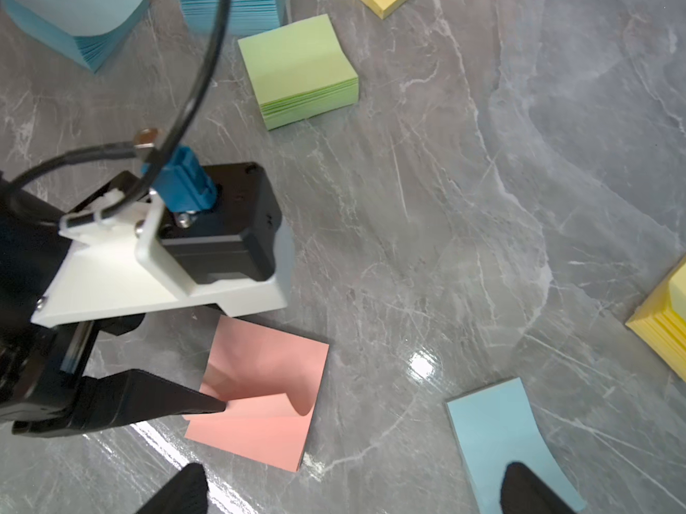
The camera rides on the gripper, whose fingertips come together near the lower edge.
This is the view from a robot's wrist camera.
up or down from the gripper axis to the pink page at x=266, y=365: down
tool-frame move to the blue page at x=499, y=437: right by 9 cm; down by 10 cm; forward by 10 cm
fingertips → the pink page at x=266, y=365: 15 cm
